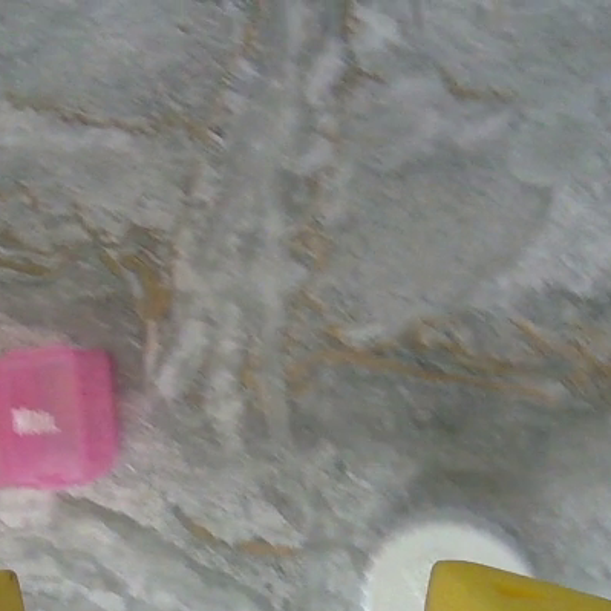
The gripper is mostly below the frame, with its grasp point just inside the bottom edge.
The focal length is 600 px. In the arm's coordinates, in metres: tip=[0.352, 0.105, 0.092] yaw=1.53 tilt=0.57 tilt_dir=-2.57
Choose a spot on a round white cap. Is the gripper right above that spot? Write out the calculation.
Round white cap: at (394, 596)
Where the gripper would land: (320, 499)
Error right in the image ≈ 0.020 m
Error up in the image ≈ -0.021 m
Image right, in the arm's axes = (cos(yaw), sin(yaw)) = (cos(1.53), sin(1.53)) = (0.041, 0.999)
Image up, in the arm's axes = (-sin(yaw), cos(yaw)) = (-0.999, 0.041)
Move = error right · image right + error up · image up = 0.020 · (0.041, 0.999) + (-0.021) · (-0.999, 0.041) = (0.022, 0.019) m
Goal = tip + move = (0.352, 0.105) + (0.022, 0.019) = (0.374, 0.124) m
Length of the move = √(0.022² + 0.019²) = 0.029 m
Lined up (within 0.02 m)? 0.029 ≥ 0.02, so no
